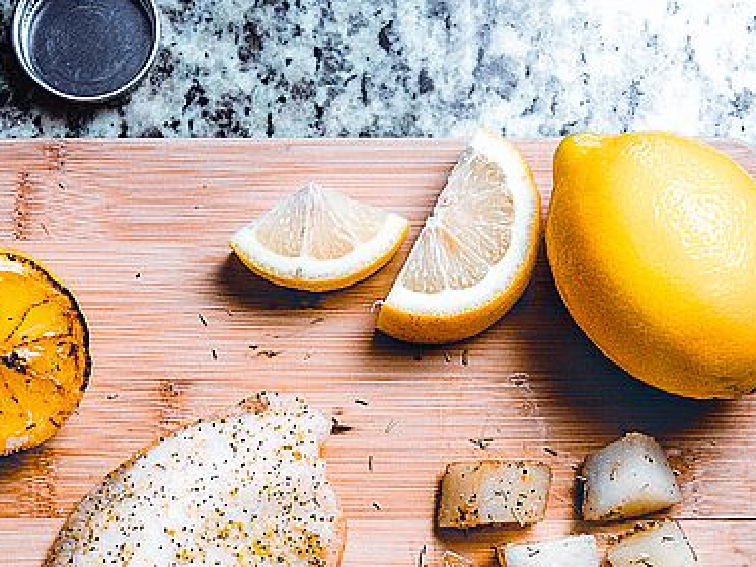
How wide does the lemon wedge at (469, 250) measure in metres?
Somewhere near 0.035 m.

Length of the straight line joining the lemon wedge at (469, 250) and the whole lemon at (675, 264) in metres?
Straight line: 0.064 m.

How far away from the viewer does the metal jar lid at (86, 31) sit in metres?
Somewhere near 0.562 m.

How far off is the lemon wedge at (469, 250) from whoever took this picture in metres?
The camera is 0.532 m from the lemon wedge at (469, 250).

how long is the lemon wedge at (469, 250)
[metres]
0.063 m or so.

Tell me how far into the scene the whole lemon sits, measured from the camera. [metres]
About 0.495 m from the camera.

